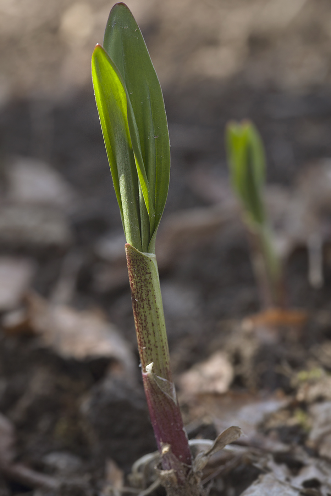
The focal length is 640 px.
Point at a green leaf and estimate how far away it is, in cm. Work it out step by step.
Pixel: (117, 140)
Endpoints: (98, 44), (138, 248)
Span in pixels = √((138 - 98)² + (248 - 44)²) = 208 px
Real span ≈ 5.5 cm
Distance from the camera = focal length × real span / span in pixels = 640 × 5.5 / 208 = 16.9 cm
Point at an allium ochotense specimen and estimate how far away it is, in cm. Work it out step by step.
Pixel: (254, 205)
Endpoints: (239, 123), (275, 305)
Span in pixels = √((275 - 239)² + (305 - 123)²) = 186 px
Real span ≈ 7.6 cm
Distance from the camera = focal length × real span / span in pixels = 640 × 7.6 / 186 = 26.2 cm
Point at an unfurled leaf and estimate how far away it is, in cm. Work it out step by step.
Pixel: (133, 126)
Endpoints: (117, 5), (149, 251)
Span in pixels = √((149 - 117)² + (251 - 5)²) = 248 px
Real span ≈ 6.6 cm
Distance from the camera = focal length × real span / span in pixels = 640 × 6.6 / 248 = 17.0 cm
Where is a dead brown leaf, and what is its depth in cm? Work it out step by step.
Pixel: (78, 333)
Endpoints: (28, 308), (134, 361)
Span in pixels = √((134 - 28)² + (361 - 308)²) = 119 px
Real span ≈ 5.0 cm
Distance from the camera = focal length × real span / span in pixels = 640 × 5.0 / 119 = 26.9 cm
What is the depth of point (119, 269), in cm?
32.4
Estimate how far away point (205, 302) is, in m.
0.304
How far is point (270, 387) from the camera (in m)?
0.230
